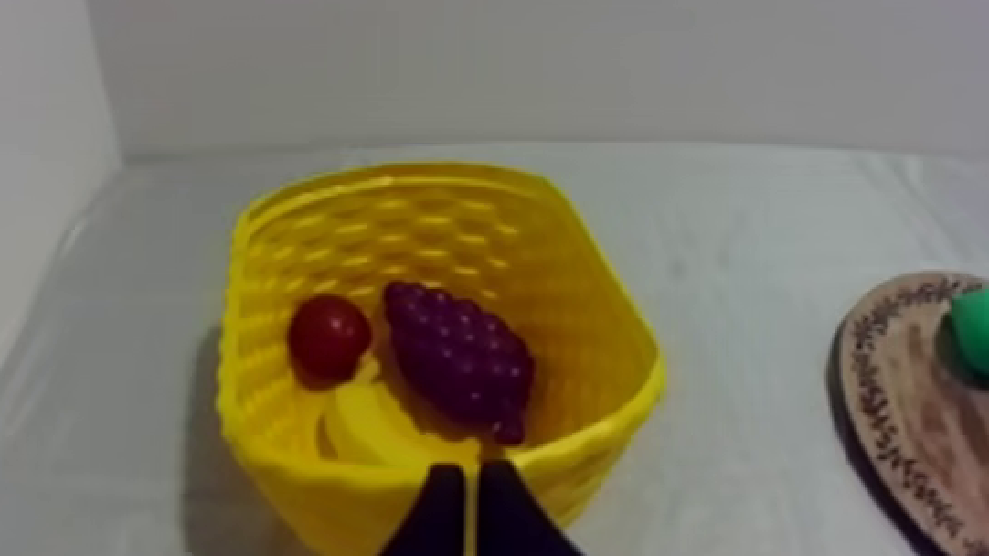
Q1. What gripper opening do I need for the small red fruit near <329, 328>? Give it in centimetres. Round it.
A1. The small red fruit near <329, 328> is approximately 5 cm in width.

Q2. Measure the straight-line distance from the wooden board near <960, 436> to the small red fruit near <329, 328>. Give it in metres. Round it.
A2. Going straight from the wooden board near <960, 436> to the small red fruit near <329, 328> covers 0.41 m.

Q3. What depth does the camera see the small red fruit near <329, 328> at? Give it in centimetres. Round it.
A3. In this image, the depth of the small red fruit near <329, 328> is roughly 42 cm.

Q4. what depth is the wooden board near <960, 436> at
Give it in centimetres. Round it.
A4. The distance between the lens and the wooden board near <960, 436> is 37 cm.

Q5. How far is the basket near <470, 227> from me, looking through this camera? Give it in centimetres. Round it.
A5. From the viewpoint of this photo, the basket near <470, 227> is 45 cm away.

